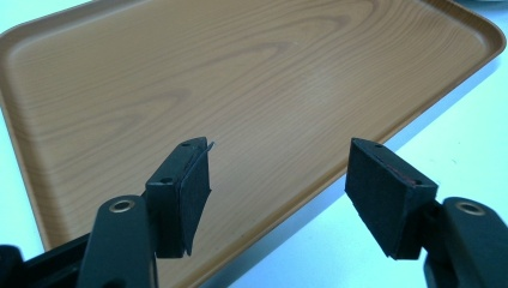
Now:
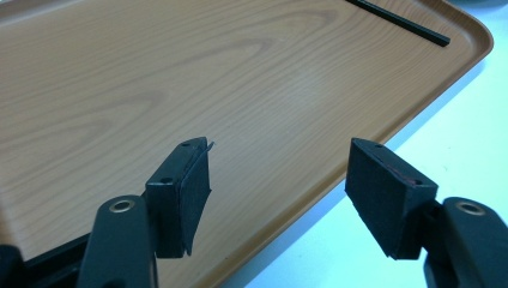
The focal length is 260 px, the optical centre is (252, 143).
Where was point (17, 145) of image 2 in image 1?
[63, 135]
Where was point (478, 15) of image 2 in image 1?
[491, 16]
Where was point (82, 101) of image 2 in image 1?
[117, 97]
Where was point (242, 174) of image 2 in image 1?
[258, 162]
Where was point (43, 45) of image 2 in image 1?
[85, 50]
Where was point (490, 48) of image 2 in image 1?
[502, 48]
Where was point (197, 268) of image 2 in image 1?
[216, 243]
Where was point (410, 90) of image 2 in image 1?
[420, 88]
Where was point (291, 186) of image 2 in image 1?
[304, 174]
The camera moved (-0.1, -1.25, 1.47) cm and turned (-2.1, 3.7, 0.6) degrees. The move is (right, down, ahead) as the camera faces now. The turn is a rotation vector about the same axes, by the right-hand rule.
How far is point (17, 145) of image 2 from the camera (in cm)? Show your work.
Same point in image 1: (63, 135)
Lens distortion: small
Corrected for the turn = (63, 135) rotated by (2.1, -3.7, -0.6) degrees = (36, 127)
Disparity in x = 36 - 17 = 19 px
Pixels from centre = 36 - 252 = -216 px
Depth = (focal length × move right - pixels from centre × move ahead) / disparity = (260 × (-0.1) - (-216) × 1.47) / 19 = (-26 - (-317.52)) / 19 = 291.52 / 19 = 15.3 cm
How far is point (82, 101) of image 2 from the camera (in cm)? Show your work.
Same point in image 1: (117, 97)
Lens distortion: small
Corrected for the turn = (117, 97) rotated by (2.1, -3.7, -0.6) degrees = (93, 87)
Disparity in y = 87 - 101 = -14 px
Pixels from centre = 87 - 143 = -56 px
Depth = (focal length × move down - pixels from centre × move ahead) / disparity = (260 × (-1.25) - (-56) × 1.47) / (-14) = (-325 - (-82.32)) / (-14) = -242.68 / (-14) = 17.3 cm
